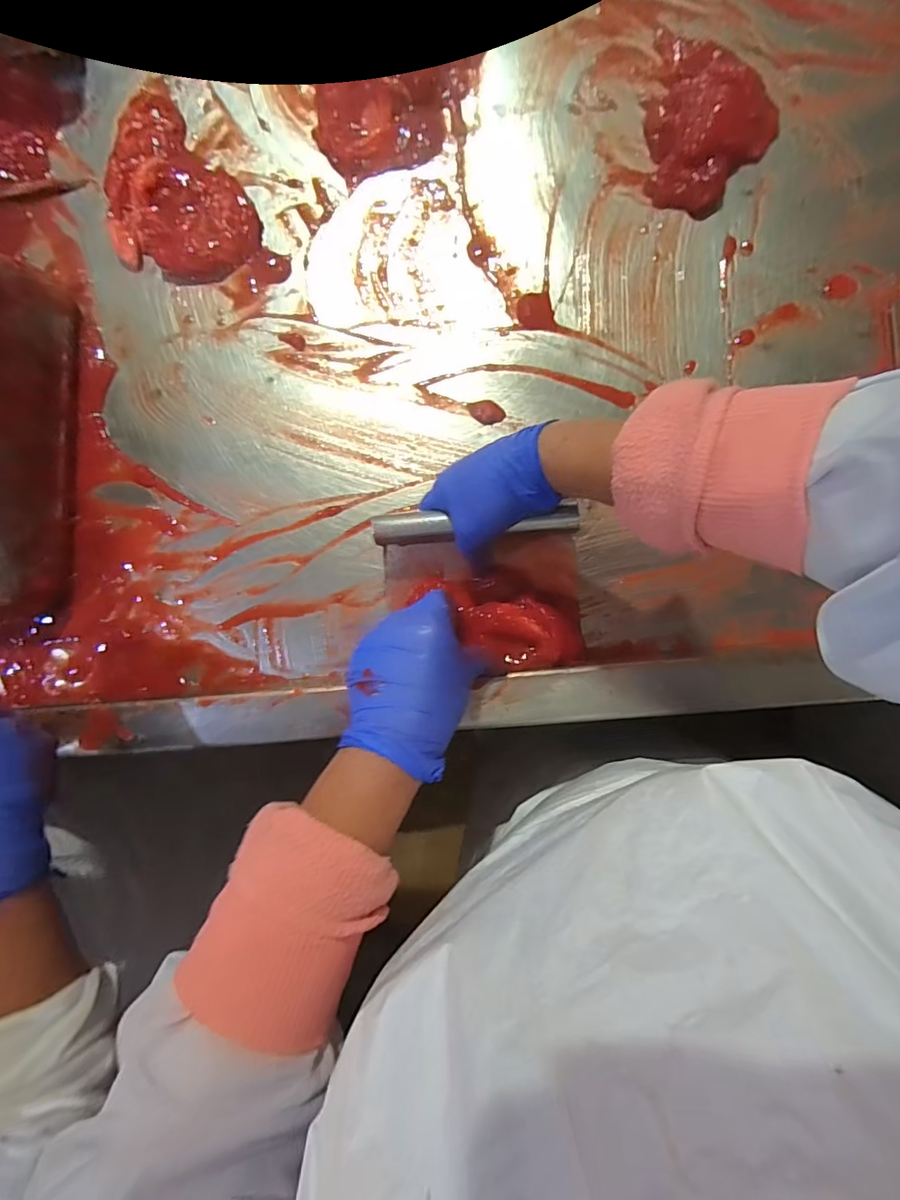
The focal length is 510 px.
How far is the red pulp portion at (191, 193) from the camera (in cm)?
45.0
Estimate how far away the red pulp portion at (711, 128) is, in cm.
43.4
